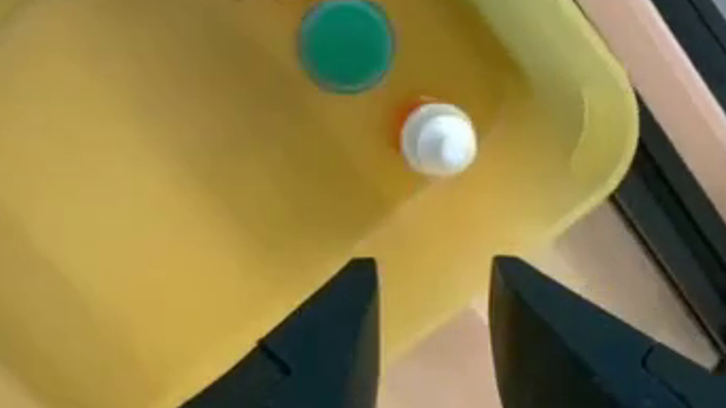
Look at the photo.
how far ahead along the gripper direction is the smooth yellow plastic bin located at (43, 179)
88 mm

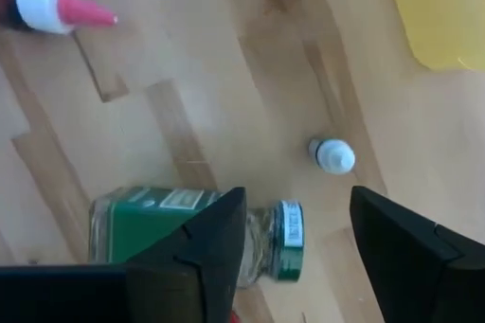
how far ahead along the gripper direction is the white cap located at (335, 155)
47 mm

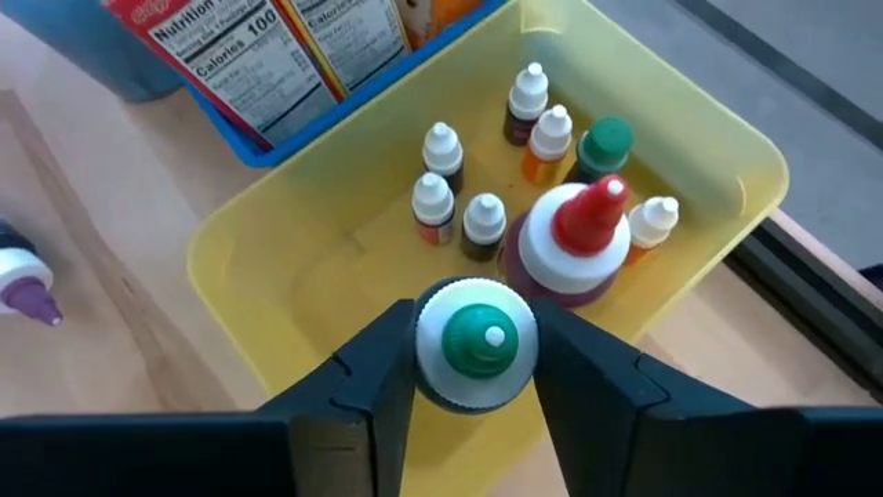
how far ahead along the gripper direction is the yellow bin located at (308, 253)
102 mm

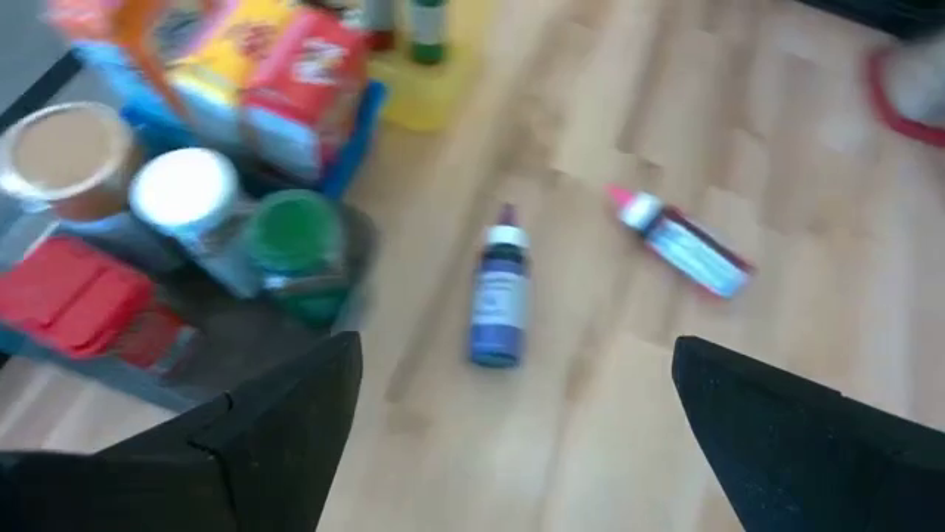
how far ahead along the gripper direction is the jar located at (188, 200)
137 mm

